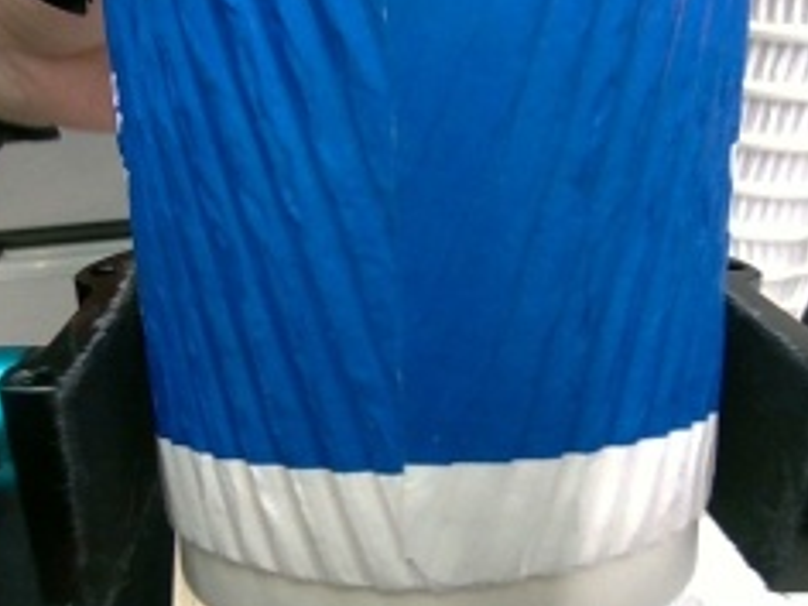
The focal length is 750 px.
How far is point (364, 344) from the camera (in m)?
0.067
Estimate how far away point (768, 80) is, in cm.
19.1
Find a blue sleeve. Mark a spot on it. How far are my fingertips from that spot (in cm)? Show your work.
Where the fingertips would meet: pixel (408, 377), depth ≈ 11.2 cm
Blue sleeve: pixel (412, 183), depth ≈ 6.2 cm
Forward = object depth - fingertip depth = 6.2 - 11.2 = -5.0 cm
Right of the fingertips ≈ -0.4 cm
Down from the fingertips ≈ -1.9 cm
Straight-line distance = √(forward² + right² + down²) = √((-5.0)² + (-0.4)² + (-1.9)²) = 5.4 cm
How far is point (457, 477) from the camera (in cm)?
7.1
